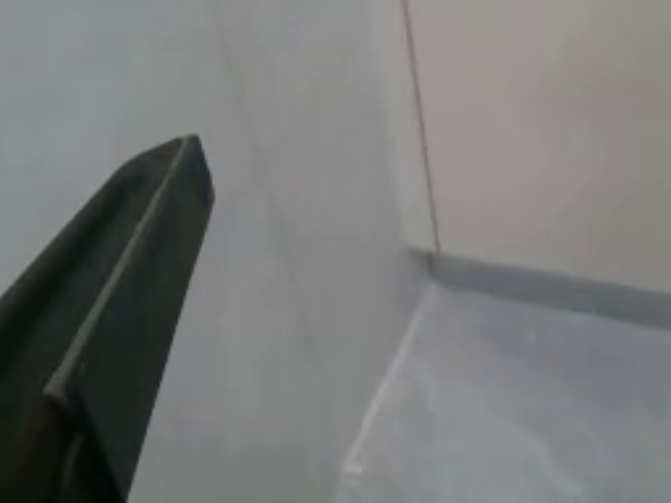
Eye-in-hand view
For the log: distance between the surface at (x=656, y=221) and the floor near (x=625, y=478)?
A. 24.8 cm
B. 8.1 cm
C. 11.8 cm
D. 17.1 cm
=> A
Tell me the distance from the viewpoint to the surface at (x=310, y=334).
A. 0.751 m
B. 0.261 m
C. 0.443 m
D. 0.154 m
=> A
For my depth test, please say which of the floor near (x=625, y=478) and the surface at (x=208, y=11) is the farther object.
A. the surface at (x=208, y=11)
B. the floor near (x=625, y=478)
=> B
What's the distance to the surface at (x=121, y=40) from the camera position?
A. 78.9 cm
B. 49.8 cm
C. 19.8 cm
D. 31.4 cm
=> B
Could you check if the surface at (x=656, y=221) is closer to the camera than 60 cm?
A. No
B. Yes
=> A
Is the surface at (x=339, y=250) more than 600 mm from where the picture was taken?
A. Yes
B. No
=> A
